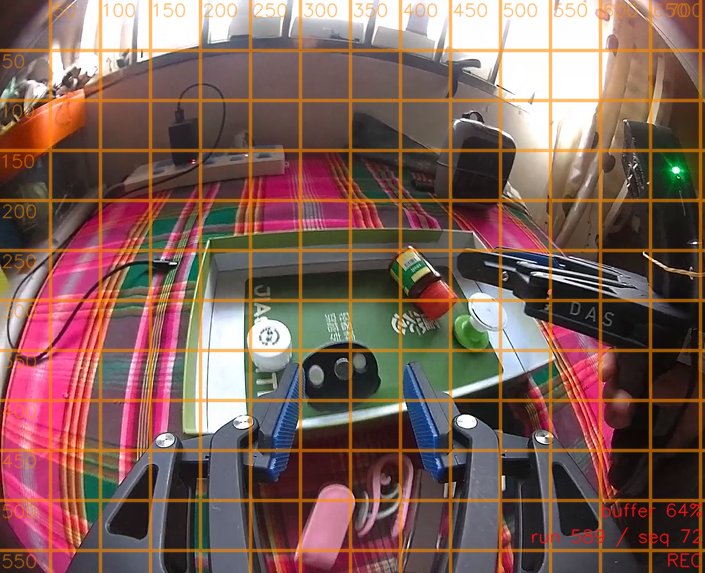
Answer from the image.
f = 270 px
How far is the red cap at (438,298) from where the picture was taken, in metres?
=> 0.19
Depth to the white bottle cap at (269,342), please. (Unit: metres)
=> 0.15
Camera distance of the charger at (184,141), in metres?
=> 0.28
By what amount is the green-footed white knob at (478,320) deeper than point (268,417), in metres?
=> 0.09
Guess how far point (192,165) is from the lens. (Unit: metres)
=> 0.31
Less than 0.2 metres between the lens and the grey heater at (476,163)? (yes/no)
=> no
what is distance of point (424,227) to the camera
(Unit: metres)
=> 0.31
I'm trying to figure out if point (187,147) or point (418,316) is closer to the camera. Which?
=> point (418,316)
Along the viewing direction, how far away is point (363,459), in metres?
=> 0.14
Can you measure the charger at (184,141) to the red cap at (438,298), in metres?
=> 0.39
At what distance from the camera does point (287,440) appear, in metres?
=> 0.08
